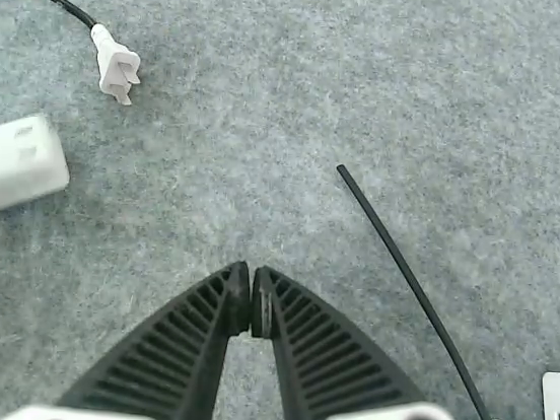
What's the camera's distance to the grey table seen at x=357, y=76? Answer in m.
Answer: 0.260 meters
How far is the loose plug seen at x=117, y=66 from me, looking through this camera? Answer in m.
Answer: 0.220 meters
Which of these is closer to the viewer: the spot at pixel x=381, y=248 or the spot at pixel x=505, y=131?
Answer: The spot at pixel x=381, y=248
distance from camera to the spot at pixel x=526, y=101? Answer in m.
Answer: 0.272 meters
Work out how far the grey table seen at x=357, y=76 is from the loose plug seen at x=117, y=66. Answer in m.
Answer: 0.130 meters
